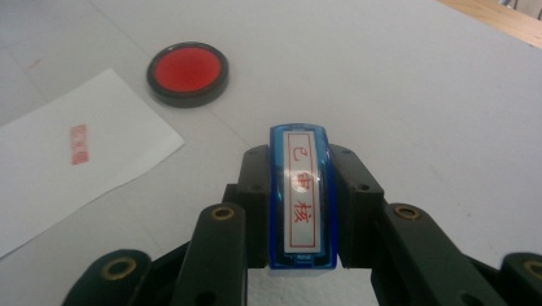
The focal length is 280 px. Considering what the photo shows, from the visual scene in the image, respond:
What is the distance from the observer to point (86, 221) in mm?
182

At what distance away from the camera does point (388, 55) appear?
27.7cm

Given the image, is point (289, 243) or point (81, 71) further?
point (81, 71)

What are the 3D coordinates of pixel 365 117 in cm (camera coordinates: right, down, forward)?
(7.8, -3.0, 23.4)

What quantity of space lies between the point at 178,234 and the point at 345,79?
0.19m

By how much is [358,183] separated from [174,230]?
0.14 metres

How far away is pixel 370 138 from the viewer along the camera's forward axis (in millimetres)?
223

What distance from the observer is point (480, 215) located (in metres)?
0.19

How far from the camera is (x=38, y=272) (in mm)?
166

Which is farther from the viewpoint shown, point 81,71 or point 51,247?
point 81,71

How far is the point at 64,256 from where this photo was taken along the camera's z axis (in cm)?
17.1

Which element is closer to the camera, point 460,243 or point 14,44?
point 460,243

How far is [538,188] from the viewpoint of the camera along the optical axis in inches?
8.06

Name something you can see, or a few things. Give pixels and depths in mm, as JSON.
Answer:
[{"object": "blue stamp", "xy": [302, 197], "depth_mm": 87}]

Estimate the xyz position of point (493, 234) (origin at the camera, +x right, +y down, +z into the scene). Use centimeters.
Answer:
(14.8, 5.4, 18.5)

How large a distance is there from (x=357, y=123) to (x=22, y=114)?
270 mm

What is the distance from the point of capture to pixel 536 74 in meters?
0.27

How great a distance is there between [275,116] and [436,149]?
12.9 centimetres
